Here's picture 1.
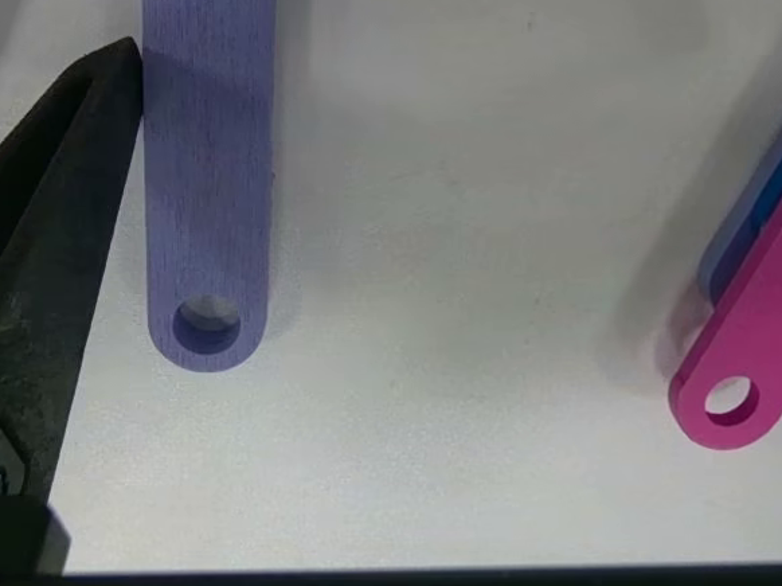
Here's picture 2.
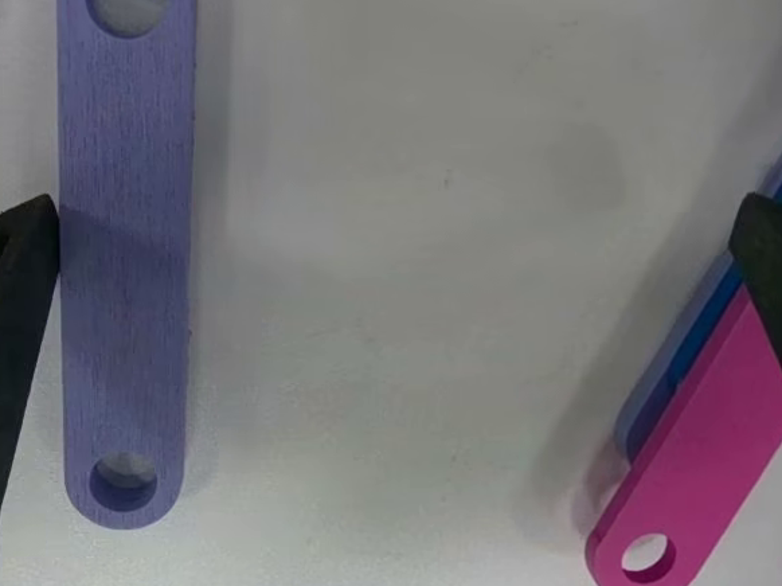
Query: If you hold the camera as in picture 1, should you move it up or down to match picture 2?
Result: Up
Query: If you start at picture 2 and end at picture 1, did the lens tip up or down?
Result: Down
